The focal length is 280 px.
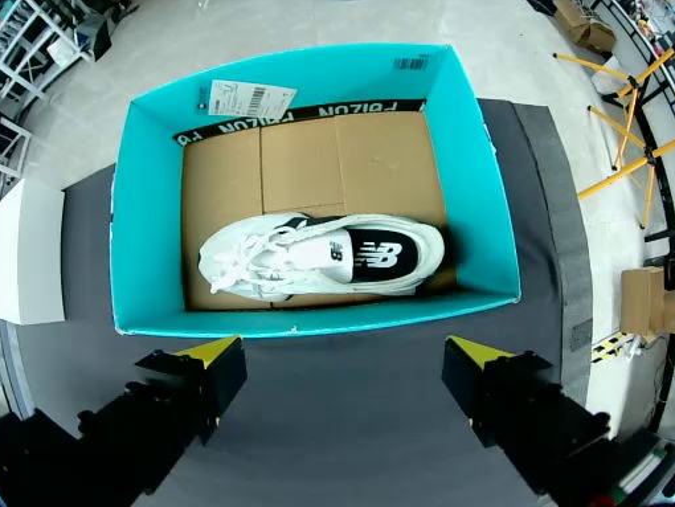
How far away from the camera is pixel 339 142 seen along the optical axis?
0.38 metres

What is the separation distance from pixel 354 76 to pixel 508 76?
64.39 inches

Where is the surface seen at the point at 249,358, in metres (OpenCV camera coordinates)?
(-0.126, 0.150, 0.364)

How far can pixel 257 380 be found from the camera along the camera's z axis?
1.188 ft

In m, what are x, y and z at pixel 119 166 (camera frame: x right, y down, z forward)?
(-0.255, -0.097, 0.238)

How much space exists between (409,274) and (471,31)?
1967mm

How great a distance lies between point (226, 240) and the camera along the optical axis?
1.031 ft

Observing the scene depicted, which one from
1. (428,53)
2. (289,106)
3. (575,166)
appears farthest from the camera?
(575,166)

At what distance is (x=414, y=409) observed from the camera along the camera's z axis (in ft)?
1.14

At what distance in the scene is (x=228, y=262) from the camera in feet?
0.99

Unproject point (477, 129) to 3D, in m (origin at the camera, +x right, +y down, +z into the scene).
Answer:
(0.140, -0.124, 0.234)

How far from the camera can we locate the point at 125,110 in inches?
51.50

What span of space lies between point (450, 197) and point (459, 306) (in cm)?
17.2

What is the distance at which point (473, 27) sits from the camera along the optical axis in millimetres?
1257

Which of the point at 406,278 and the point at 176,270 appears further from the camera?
the point at 176,270

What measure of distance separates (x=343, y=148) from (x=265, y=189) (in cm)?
12.7

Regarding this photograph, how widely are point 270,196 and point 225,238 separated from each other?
98mm

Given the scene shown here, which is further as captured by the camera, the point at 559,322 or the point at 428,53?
the point at 559,322

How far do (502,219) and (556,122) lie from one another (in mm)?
1690

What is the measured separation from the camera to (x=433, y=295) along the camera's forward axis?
0.34 m

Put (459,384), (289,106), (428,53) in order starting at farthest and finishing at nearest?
(289,106), (428,53), (459,384)

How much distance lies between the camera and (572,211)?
36.2 cm
